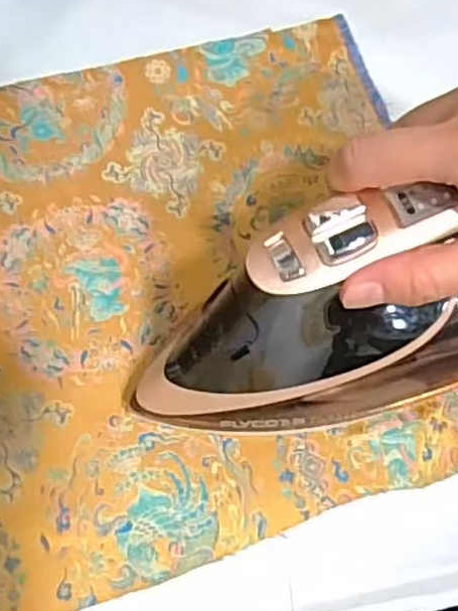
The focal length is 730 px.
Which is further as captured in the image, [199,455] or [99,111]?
[99,111]

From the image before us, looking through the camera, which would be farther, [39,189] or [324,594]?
[39,189]

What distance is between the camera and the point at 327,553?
35.5cm

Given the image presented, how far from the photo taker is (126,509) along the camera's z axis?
0.360m

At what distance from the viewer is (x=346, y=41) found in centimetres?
47.7

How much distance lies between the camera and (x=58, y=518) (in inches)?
14.03

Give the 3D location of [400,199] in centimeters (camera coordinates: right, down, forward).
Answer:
(6.5, -4.0, 28.3)

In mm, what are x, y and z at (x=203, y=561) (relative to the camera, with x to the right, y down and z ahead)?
(-12, 124, 353)

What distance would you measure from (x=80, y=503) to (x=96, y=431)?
0.037m

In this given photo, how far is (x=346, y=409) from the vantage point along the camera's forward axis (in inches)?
13.94

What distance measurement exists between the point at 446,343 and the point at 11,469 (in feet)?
0.727

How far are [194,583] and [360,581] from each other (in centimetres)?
8.0

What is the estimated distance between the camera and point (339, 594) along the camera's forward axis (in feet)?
1.145

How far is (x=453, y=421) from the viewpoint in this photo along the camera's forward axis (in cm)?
38.4

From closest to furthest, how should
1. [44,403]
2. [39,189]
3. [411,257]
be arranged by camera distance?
[411,257]
[44,403]
[39,189]

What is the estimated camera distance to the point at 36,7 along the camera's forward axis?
47.9cm

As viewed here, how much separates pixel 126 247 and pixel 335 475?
0.171 m

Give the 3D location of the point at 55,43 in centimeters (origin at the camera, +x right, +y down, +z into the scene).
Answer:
(-11.3, -16.9, 47.3)

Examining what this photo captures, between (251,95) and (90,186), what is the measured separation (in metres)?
0.118

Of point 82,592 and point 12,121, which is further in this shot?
point 12,121

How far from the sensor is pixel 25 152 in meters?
0.438

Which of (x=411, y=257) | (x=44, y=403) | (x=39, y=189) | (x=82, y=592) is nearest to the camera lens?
(x=411, y=257)

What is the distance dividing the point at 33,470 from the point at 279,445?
0.412 ft
